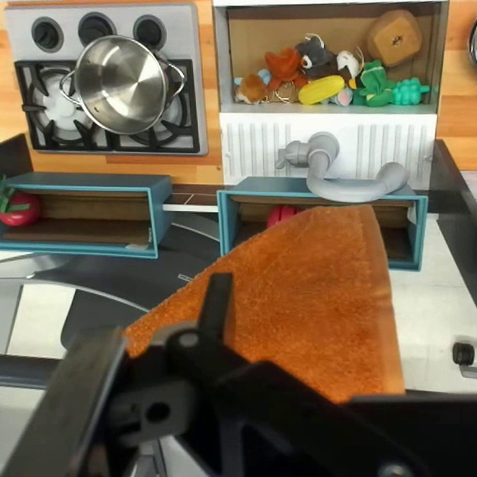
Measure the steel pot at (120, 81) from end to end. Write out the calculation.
Physical span ~ 12.1 cm
Edges: (93, 121), (148, 49)
Span in the image = sqrt((148 - 93)**2 + (121 - 49)**2) = 91 px
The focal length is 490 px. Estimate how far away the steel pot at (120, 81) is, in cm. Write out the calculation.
Distance = focal length * physical span / span in the image = 490 * 12.1 / 91 = 65.2 cm
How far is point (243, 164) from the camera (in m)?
0.75
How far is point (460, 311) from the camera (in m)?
1.36
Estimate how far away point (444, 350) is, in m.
1.42
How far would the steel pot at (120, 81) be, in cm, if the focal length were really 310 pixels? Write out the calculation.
Distance = focal length * physical span / span in the image = 310 * 12.1 / 91 = 41.2 cm
